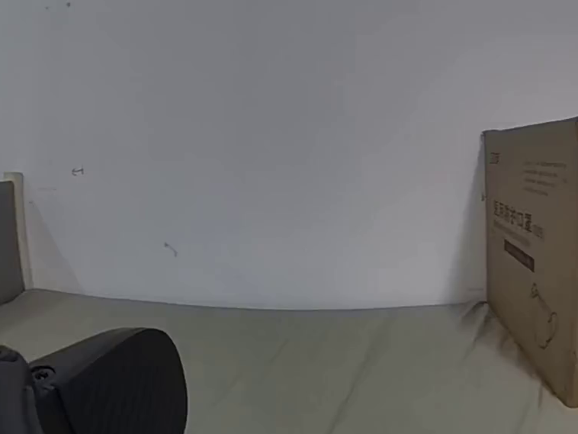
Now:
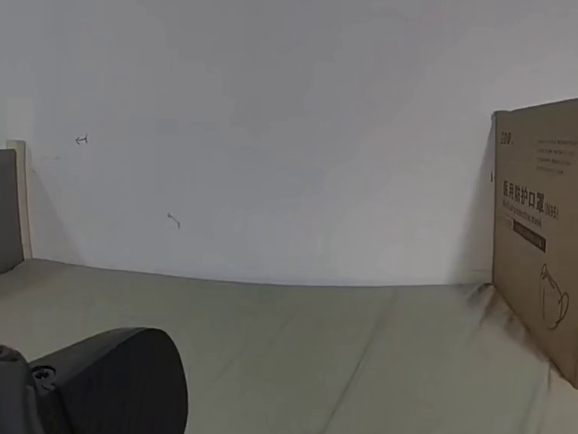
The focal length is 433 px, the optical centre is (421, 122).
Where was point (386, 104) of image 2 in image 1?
[375, 128]
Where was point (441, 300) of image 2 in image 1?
[435, 321]
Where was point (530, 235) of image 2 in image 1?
[520, 255]
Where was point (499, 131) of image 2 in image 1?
[488, 151]
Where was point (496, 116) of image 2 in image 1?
[485, 136]
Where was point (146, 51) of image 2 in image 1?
[138, 82]
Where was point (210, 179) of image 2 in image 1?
[205, 207]
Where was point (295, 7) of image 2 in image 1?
[282, 35]
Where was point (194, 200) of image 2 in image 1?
[189, 228]
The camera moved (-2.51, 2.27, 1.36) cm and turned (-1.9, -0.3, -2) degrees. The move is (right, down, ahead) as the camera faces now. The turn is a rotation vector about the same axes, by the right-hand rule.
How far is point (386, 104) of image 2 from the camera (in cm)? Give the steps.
Match in image 1: (375, 128)
Lens distortion: small
With the camera's turn undone = (375, 128) rotated by (1.9, 0.3, 2) degrees = (377, 112)
Disparity in x = 377 - 386 = -9 px, too small to triangulate
Depth ≈ 120.7 cm
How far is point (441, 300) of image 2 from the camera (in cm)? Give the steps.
Match in image 1: (435, 321)
Lens distortion: too large to triangulate
Depth ≈ 105.9 cm
